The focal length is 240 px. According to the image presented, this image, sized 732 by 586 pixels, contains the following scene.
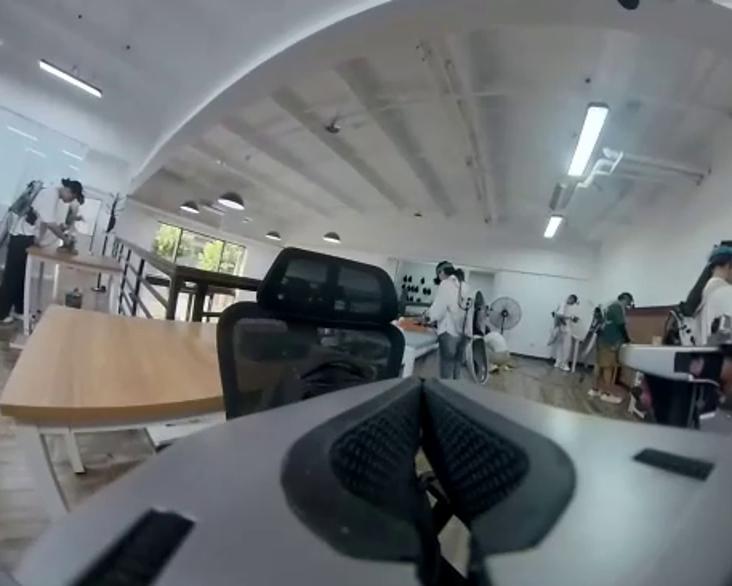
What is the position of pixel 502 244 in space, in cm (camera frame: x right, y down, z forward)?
(349.2, -123.2, 550.7)

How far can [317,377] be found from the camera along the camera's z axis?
1.792 ft

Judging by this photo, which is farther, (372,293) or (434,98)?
(434,98)

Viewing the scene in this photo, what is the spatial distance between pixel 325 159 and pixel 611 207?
231.33 inches

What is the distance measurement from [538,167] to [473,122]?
5.037ft

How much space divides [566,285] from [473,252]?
2.526 metres

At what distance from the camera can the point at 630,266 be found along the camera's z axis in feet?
8.907

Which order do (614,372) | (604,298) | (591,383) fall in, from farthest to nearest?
1. (604,298)
2. (591,383)
3. (614,372)

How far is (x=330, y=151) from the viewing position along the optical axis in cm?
453.5

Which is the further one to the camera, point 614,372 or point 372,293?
point 614,372

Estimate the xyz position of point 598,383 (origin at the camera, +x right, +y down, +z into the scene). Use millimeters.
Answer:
(3320, 1489, 2512)

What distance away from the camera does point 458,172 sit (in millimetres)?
4142

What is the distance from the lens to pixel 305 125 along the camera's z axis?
3604mm

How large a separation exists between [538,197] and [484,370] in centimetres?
394.8

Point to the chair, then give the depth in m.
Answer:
(309,325), 0.653 m

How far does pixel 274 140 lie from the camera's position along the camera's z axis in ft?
14.713

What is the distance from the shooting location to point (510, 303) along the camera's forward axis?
4.913m

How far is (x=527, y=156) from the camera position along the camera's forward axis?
277.4 cm
